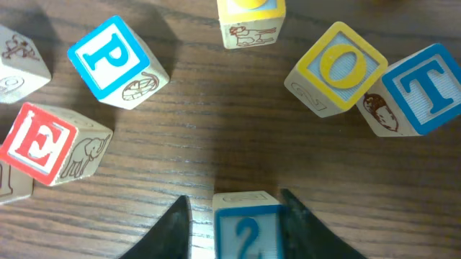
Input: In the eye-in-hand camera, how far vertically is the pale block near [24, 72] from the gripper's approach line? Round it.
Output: Up by 5 cm.
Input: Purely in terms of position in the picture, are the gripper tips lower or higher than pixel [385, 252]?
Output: Higher.
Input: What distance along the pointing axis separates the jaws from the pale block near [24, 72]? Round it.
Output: 5 cm.
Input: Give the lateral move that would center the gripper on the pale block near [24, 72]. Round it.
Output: Left by 11 cm.
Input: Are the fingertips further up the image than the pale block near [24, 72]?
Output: No.
